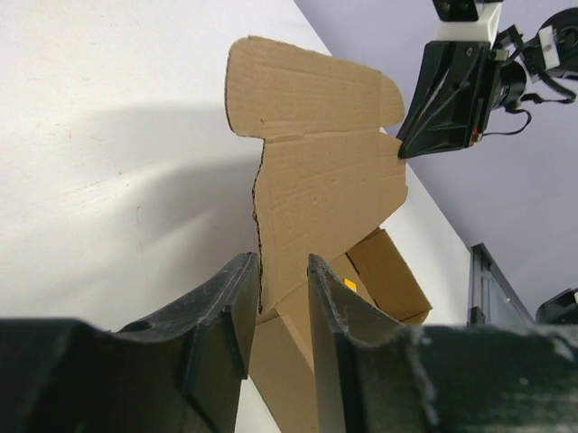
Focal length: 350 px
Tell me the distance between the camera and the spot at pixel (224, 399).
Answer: 84 millimetres
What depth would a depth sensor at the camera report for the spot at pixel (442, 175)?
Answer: 698 millimetres
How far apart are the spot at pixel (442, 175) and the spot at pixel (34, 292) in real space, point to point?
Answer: 689 millimetres
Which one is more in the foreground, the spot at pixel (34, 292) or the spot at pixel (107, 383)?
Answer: the spot at pixel (107, 383)
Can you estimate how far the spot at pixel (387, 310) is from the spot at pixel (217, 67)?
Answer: 304 millimetres
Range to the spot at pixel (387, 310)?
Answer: 351 millimetres
